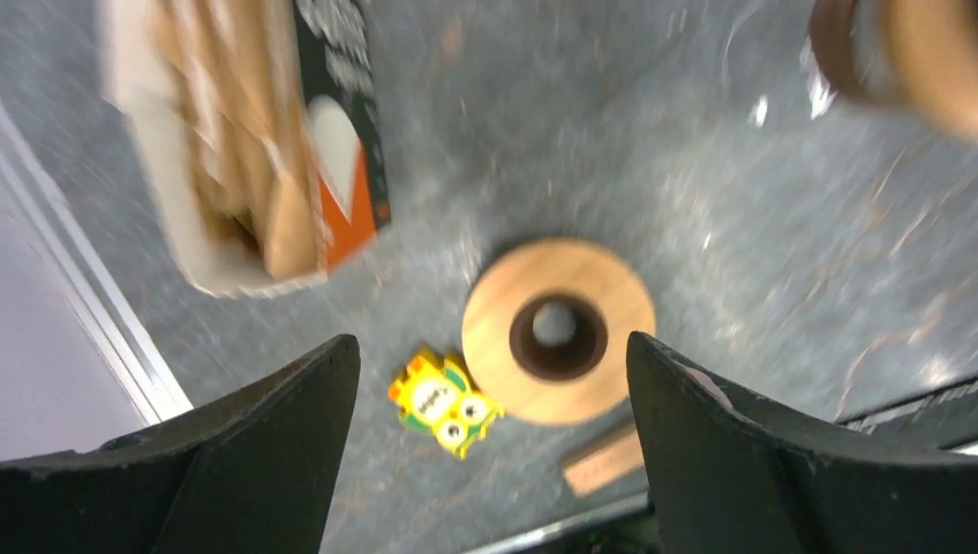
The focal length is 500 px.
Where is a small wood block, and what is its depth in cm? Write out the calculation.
Position in the image: (606, 456)
Edges: (594, 442), (616, 479)
Apparent size = sqrt((616 - 594)^2 + (479 - 442)^2) = 43 px
Physical size ≈ 3.0 cm
Distance = focal length * physical size / apparent size = 500 * 3.0 / 43 = 34.9 cm
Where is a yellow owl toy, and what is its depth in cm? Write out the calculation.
Position in the image: (444, 404)
Edges: (407, 364), (482, 439)
Apparent size = sqrt((482 - 407)^2 + (439 - 364)^2) = 106 px
Physical size ≈ 7.3 cm
Distance = focal length * physical size / apparent size = 500 * 7.3 / 106 = 34.4 cm
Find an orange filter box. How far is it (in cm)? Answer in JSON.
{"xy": [231, 150], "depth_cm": 19.9}
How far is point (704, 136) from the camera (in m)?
0.304
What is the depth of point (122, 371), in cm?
35.6
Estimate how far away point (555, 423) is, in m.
0.326
